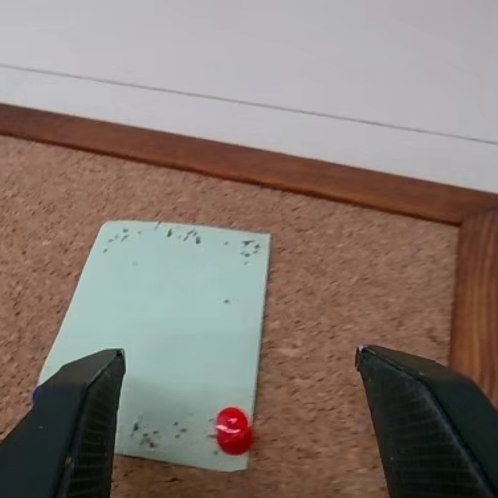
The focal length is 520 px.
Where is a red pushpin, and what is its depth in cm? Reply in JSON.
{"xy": [232, 423], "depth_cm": 10.9}
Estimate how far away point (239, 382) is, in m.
0.123
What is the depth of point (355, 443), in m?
0.112
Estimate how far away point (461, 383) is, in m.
0.080
